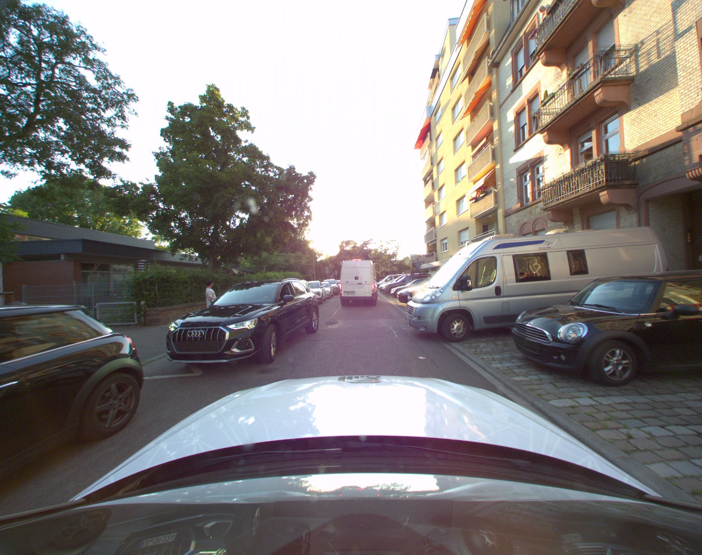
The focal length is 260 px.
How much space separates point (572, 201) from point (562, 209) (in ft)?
3.49

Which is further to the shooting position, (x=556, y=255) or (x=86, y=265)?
(x=86, y=265)

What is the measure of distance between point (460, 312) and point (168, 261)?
21.3 meters

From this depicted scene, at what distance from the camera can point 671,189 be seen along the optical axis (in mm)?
7548

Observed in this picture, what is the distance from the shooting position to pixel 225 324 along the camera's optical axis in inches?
176

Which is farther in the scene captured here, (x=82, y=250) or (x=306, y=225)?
(x=306, y=225)

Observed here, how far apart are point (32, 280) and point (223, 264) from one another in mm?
9060

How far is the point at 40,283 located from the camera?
1368cm

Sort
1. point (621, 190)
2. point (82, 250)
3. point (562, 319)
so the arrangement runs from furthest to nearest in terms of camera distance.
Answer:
1. point (82, 250)
2. point (621, 190)
3. point (562, 319)

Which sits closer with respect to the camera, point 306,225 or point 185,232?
point 185,232

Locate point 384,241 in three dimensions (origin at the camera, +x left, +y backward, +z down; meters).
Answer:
(-7.60, -68.40, -8.89)

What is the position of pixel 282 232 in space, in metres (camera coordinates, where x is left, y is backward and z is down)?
(5.22, -18.56, -3.00)

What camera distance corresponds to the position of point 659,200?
8356 millimetres

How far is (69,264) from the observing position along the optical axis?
13.7 m

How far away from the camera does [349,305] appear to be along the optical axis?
15349 millimetres

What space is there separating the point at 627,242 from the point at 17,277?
25181mm

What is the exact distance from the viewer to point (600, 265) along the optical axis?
6188 mm

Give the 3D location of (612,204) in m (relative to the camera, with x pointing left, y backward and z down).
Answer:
(-8.47, -8.68, -2.32)

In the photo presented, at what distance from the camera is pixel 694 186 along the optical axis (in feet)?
23.1

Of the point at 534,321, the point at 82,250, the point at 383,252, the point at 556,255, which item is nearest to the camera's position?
the point at 534,321

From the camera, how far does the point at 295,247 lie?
53.0 meters

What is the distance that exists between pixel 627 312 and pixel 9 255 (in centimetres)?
1981

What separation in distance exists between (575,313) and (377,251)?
66.4 metres
